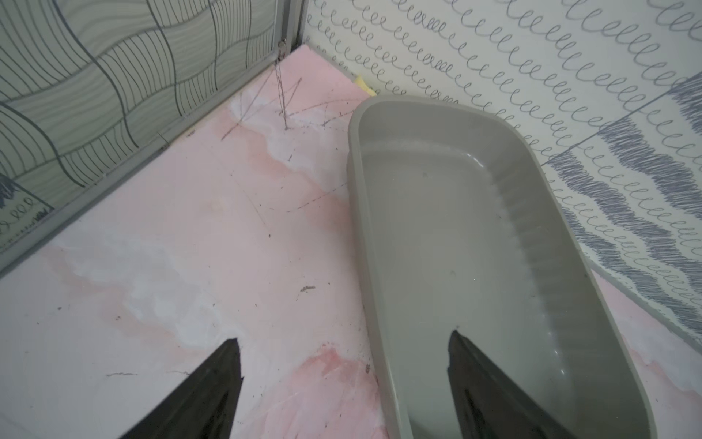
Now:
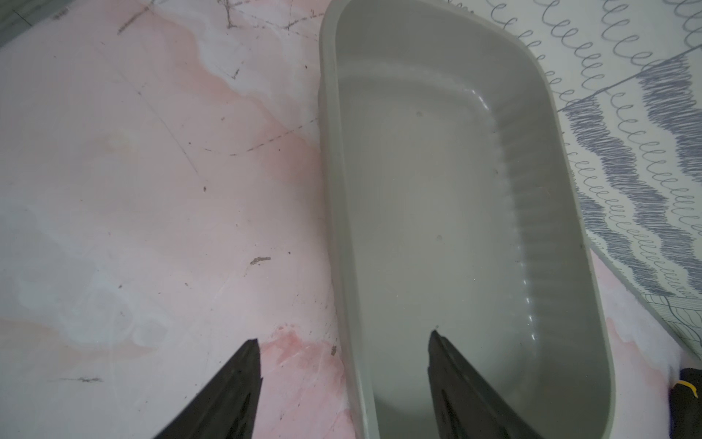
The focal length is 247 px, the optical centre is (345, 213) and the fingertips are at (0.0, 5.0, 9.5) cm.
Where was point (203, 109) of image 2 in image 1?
[268, 182]
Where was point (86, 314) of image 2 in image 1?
[192, 323]
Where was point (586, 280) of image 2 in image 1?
[598, 308]
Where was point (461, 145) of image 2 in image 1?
[463, 196]
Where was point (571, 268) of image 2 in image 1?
[582, 297]
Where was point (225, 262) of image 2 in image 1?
[282, 290]
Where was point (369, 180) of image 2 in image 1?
[389, 226]
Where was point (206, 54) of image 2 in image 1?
[271, 147]
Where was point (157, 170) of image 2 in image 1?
[239, 224]
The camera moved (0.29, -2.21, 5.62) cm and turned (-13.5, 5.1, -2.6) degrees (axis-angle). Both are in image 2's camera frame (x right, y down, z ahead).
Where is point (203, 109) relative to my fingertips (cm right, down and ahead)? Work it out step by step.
Match in image 1: (268, 182)
Lens distortion: small
With the camera's turn undone = (268, 182) rotated by (13.5, -5.1, 2.6) degrees = (240, 113)
Shift in x = 240 - 203 = 37 px
Pixels from centre = 240 - 345 = -105 px
Depth = (focal length * move right - pixels from centre * move ahead) / shift = (247 * 0.29 - (-105) * 5.62) / 37 = (71.63 - (-590.1)) / 37 = 661.73 / 37 = 17.9 cm
Right of the camera: about -10.4 cm
Down from the camera: about -7.1 cm
Offset = (right, down, depth) - fingertips = (-10.4, -7.1, 17.9) - (0.0, 5.0, 9.5) = (-10.4, -12.1, 8.4) cm
Would closing now pinch that exact spot? no
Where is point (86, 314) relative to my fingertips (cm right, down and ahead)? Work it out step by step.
Match in image 1: (192, 323)
Lens distortion: small
With the camera's turn undone = (192, 323) rotated by (13.5, -5.1, 2.6) degrees = (169, 256)
Shift in x = 169 - 86 = 83 px
Pixels from centre = 169 - 345 = -176 px
Depth = (focal length * move right - pixels from centre * move ahead) / shift = (247 * 0.29 - (-176) * 5.62) / 83 = (71.63 - (-989.12)) / 83 = 1060.75 / 83 = 12.8 cm
Right of the camera: about -13.5 cm
Down from the camera: about 4.9 cm
Offset = (right, down, depth) - fingertips = (-13.5, 4.9, 12.8) - (0.0, 5.0, 9.5) = (-13.5, -0.1, 3.3) cm
Would closing now pinch that exact spot? no
